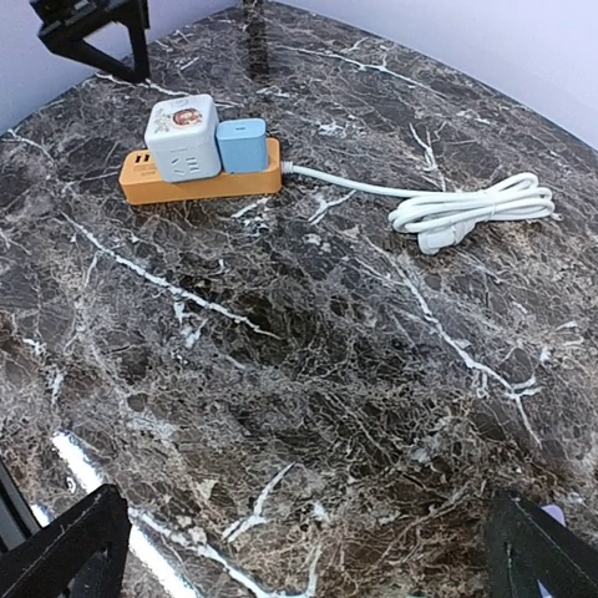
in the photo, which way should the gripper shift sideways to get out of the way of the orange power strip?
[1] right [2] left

1

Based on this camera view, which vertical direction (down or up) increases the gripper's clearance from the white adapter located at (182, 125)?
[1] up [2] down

2

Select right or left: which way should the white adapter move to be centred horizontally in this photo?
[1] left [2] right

2

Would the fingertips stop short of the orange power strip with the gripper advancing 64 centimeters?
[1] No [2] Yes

1

